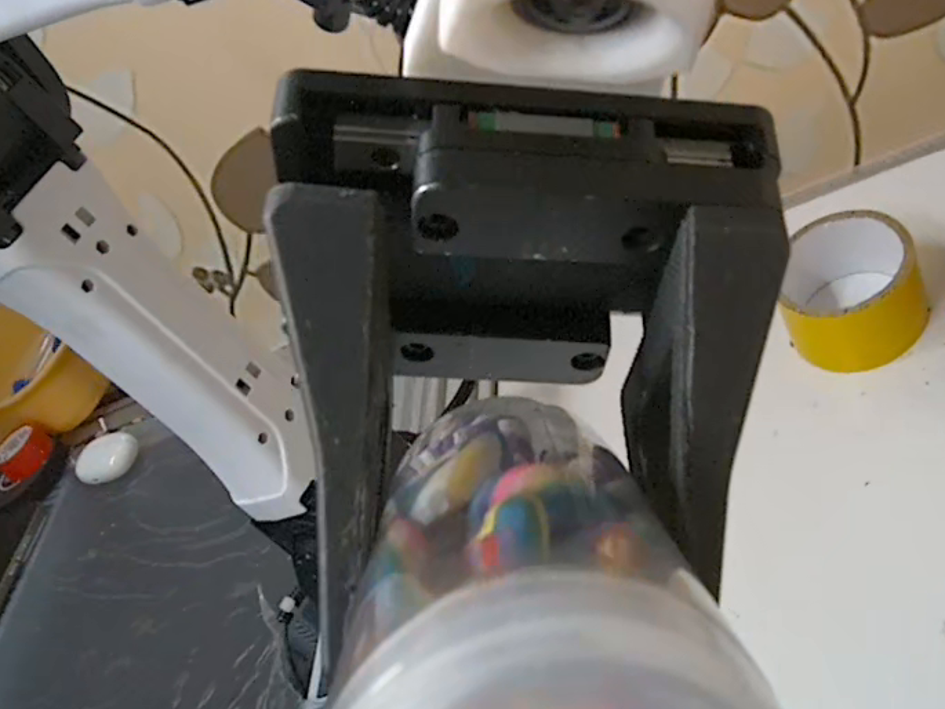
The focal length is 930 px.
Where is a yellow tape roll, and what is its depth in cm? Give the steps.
Location: (849, 290)
Edge pixels: (831, 216), (869, 368)
Size in the image = √((869 - 831)² + (368 - 216)²) = 157 px
True size ≈ 9.9 cm
Depth = focal length · true size / size in the image = 930 · 9.9 / 157 = 58.6 cm
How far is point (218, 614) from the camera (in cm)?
68.9
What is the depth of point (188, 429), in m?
0.486
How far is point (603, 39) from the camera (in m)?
0.114
